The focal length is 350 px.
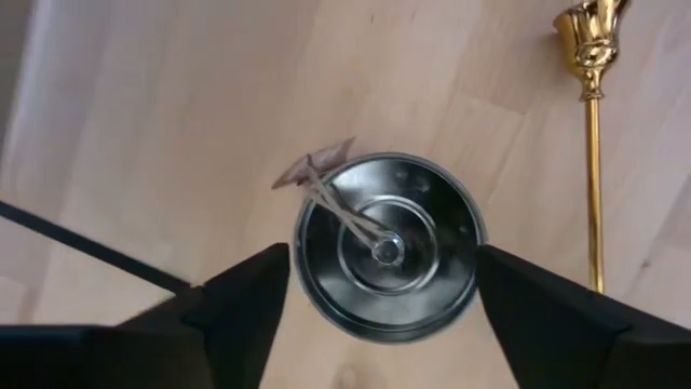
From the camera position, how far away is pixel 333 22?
0.708ft

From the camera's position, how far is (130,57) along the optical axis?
237mm

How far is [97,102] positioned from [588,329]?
11.80 inches

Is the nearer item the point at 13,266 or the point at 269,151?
the point at 269,151

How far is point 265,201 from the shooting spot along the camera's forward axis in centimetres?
23.4

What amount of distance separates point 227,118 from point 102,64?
0.328 ft

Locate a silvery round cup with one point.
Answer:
(390, 249)

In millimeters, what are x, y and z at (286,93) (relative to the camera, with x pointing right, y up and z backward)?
(-40, 67, -224)

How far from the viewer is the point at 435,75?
0.210 meters

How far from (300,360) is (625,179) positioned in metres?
0.233

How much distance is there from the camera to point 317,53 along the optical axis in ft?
0.719

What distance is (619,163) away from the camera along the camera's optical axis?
0.657 ft

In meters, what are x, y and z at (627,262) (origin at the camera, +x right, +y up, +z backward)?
(0.165, -0.038, -0.205)

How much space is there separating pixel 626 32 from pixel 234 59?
0.232m

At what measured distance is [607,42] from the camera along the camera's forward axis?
0.178 metres

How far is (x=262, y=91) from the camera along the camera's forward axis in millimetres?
227

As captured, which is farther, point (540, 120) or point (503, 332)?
point (540, 120)

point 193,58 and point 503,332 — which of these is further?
point 193,58
